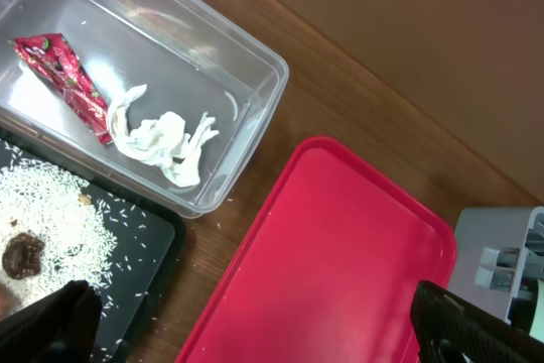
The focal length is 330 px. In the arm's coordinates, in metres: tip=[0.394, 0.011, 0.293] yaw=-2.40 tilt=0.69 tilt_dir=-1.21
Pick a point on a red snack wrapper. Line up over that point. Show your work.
Red snack wrapper: at (45, 50)
Going straight down, the gripper lands at: (176, 255)
Offset right in the image ≈ -0.152 m
Offset up in the image ≈ 0.216 m
Image right, in the arm's axes = (cos(yaw), sin(yaw)) = (cos(-2.40), sin(-2.40)) = (-0.737, -0.675)
Image up, in the arm's axes = (-sin(yaw), cos(yaw)) = (0.675, -0.737)
Move = offset right × image right + offset up × image up = -0.152 × (-0.737, -0.675) + 0.216 × (0.675, -0.737) = (0.258, -0.057) m
Goal = tip + move = (0.394, 0.011) + (0.258, -0.057) = (0.652, -0.046) m
Length of the move = √(0.258² + (-0.057)²) = 0.264 m
Already lined up (within 0.02 m)? 0.264 ≥ 0.02, so no
